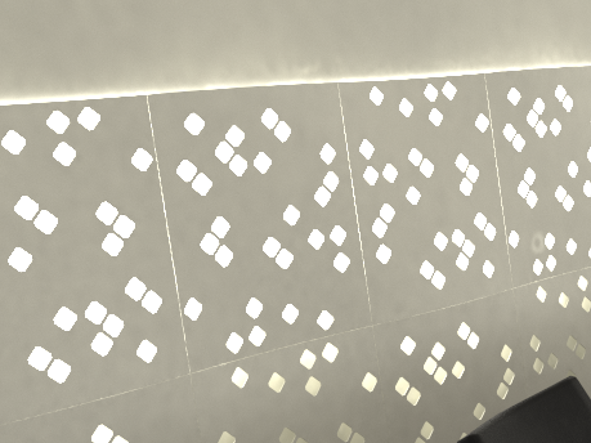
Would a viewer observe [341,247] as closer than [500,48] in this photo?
Yes

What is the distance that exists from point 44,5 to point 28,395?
0.86 m

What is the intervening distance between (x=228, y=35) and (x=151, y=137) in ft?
1.30

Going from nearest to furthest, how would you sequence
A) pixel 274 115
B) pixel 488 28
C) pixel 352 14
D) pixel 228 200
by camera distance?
pixel 228 200
pixel 274 115
pixel 352 14
pixel 488 28

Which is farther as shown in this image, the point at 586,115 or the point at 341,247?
the point at 586,115

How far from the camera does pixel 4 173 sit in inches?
95.4

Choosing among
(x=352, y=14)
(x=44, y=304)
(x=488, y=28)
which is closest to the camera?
(x=44, y=304)

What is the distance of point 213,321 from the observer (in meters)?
2.72

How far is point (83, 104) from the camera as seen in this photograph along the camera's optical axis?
8.40 feet

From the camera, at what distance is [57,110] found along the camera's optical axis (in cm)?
252

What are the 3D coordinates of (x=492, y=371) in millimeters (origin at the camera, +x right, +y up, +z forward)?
(581, -442, 3331)

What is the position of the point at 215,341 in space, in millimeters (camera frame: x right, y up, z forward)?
(-190, -288, 2726)

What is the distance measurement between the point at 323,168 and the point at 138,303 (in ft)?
2.17

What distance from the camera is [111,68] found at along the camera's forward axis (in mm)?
2663

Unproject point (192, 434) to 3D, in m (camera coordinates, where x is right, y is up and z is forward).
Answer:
(-0.24, -0.50, 2.65)

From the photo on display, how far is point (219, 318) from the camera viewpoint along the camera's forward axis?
8.99 feet

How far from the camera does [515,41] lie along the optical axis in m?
3.61

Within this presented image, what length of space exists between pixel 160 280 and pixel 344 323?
0.59 m

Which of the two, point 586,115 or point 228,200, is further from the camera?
point 586,115

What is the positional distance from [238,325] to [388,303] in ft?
1.61

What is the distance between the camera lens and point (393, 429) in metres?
3.06

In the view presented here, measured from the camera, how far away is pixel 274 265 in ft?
9.38

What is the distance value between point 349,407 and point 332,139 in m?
0.70
